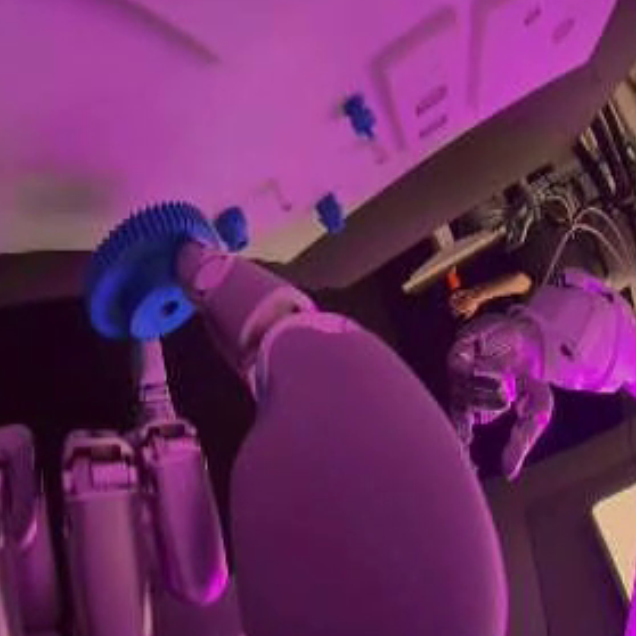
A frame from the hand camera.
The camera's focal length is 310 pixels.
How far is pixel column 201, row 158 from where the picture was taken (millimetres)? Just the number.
150
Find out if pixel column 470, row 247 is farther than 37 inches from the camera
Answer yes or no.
yes
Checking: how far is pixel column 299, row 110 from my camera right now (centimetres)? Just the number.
16.1
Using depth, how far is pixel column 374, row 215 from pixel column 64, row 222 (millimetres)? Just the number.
343
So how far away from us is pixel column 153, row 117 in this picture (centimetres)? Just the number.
11.0
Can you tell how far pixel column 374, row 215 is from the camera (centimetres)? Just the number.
39.5
